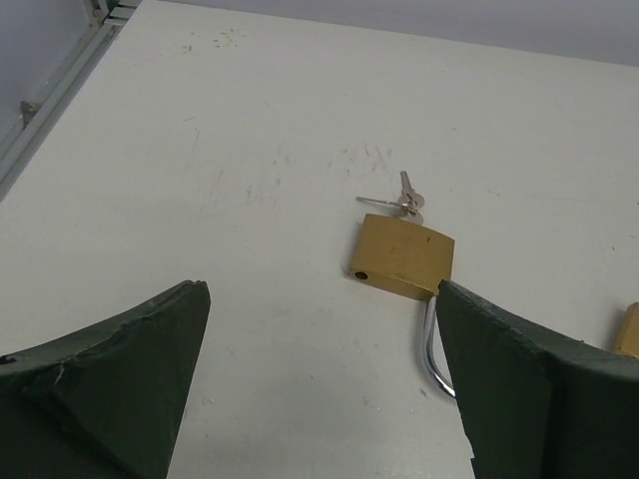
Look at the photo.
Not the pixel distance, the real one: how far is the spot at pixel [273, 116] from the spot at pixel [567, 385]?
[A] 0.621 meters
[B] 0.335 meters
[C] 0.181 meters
[B] 0.335 meters
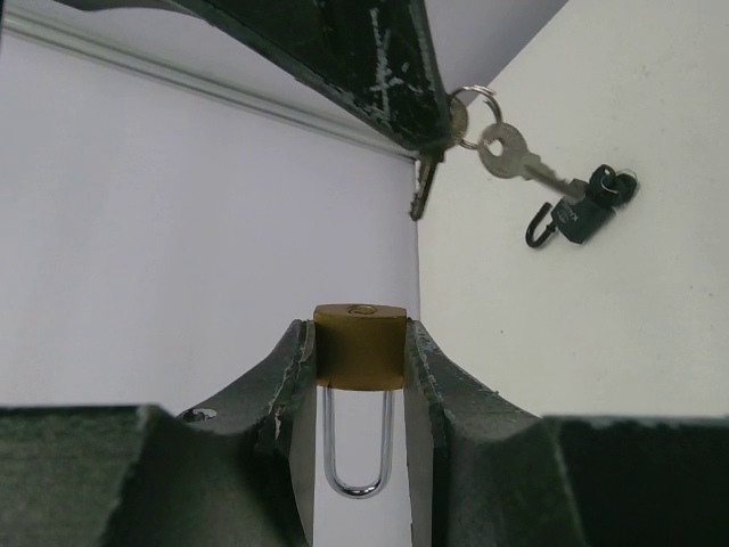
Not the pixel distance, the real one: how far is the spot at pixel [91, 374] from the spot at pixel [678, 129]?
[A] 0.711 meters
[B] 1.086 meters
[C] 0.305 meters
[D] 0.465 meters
[A] 0.711 meters
